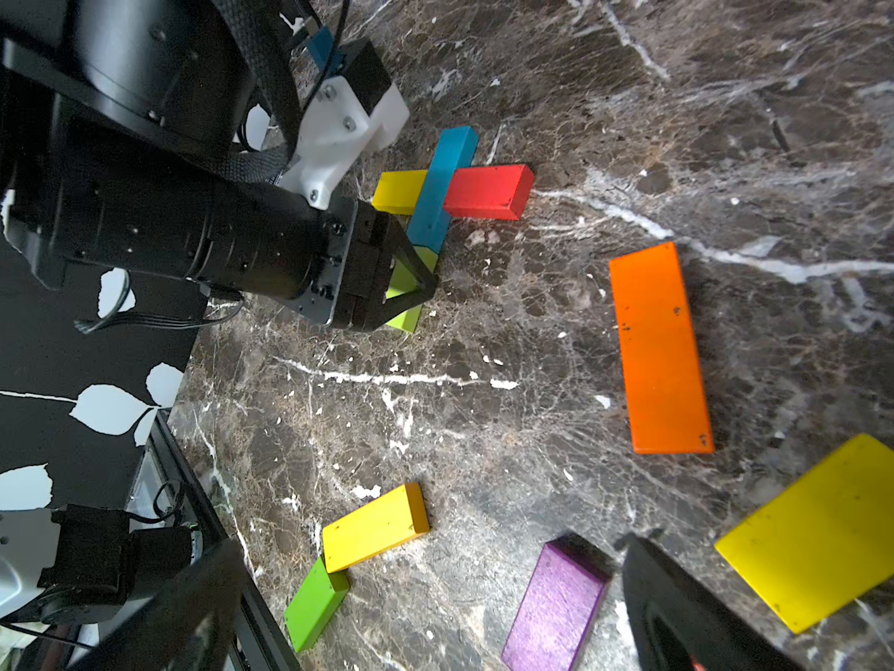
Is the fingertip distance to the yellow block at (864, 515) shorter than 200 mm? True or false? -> True.
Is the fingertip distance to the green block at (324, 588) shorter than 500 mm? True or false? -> True.
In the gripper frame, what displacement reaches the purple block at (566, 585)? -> Right by 63 mm / down by 80 mm / forward by 45 mm.
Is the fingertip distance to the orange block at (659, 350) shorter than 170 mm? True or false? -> True.
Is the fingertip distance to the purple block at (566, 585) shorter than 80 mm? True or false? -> False.
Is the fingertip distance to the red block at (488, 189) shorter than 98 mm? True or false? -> False.
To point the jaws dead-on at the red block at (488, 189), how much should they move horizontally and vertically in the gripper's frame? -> Right by 40 mm / up by 62 mm.
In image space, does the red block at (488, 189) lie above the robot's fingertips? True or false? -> True.
